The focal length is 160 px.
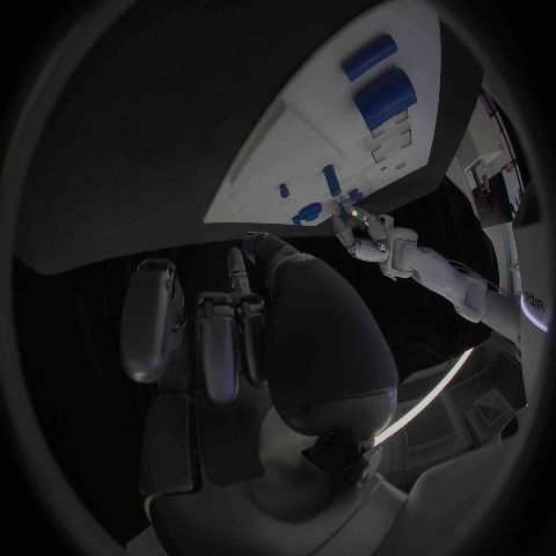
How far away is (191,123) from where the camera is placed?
0.10 meters

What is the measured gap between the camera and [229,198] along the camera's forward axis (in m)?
0.23

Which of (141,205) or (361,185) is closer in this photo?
(141,205)

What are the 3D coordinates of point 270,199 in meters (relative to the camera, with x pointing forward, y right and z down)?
(0.271, -0.007, -0.113)

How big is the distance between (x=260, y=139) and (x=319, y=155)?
0.08 m

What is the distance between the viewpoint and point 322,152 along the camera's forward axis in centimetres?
16.7

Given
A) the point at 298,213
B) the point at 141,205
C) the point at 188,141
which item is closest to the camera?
the point at 188,141

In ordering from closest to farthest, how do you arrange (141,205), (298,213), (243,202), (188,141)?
(188,141) < (141,205) < (243,202) < (298,213)

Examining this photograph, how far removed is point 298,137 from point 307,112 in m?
0.02

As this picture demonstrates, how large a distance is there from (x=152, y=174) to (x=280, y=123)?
14.4cm

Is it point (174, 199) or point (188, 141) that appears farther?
point (174, 199)

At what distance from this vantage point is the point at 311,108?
0.12m

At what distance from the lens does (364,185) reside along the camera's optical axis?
12.16 inches

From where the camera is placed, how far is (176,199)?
7.24 inches

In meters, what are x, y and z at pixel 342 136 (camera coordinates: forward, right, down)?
(0.160, 0.089, -0.148)

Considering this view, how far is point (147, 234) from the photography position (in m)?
0.22

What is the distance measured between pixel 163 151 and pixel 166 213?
4.17 inches

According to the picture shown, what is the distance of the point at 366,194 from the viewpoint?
365 millimetres

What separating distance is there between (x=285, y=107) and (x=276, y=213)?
0.24 m

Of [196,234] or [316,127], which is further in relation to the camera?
[196,234]

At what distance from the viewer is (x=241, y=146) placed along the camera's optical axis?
0.489ft

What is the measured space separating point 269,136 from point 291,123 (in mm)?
23

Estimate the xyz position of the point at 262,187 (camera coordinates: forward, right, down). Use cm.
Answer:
(20.4, -1.6, -10.1)
